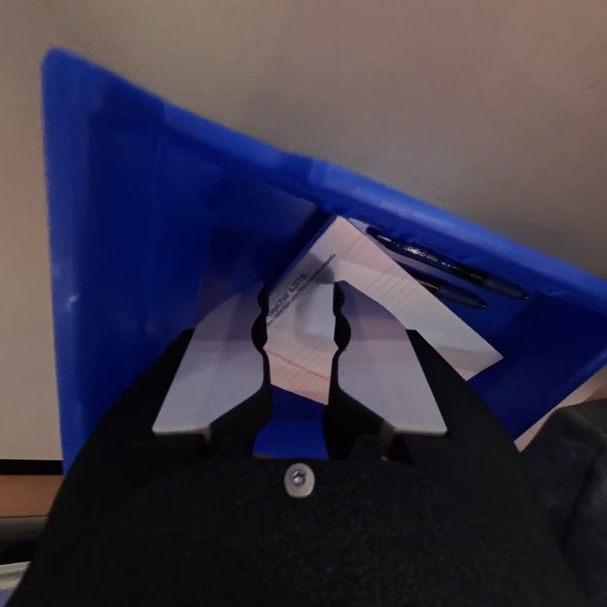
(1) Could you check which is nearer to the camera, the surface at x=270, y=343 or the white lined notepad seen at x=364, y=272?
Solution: white lined notepad seen at x=364, y=272
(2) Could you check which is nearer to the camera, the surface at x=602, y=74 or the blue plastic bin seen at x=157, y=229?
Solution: blue plastic bin seen at x=157, y=229
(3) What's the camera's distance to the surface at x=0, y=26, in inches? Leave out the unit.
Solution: 3.7
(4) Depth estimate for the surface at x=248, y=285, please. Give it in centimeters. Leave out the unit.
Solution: 16.1
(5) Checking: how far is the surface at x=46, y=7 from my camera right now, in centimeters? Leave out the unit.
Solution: 9.3
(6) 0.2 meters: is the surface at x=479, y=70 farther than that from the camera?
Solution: no
